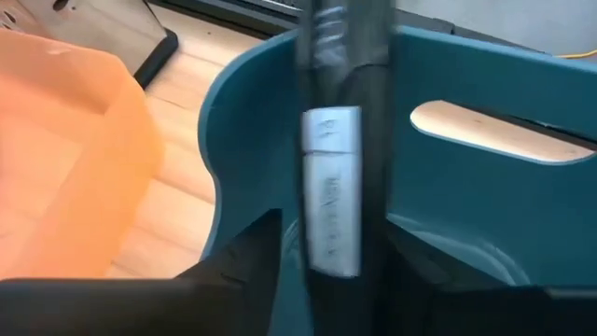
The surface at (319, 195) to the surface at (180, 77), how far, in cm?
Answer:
20 cm
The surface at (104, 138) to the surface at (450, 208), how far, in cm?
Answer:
18 cm
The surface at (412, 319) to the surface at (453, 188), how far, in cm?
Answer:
10 cm
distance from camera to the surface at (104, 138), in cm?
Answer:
14 cm
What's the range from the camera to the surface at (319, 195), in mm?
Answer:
64 mm
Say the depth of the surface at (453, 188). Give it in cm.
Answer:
15 cm
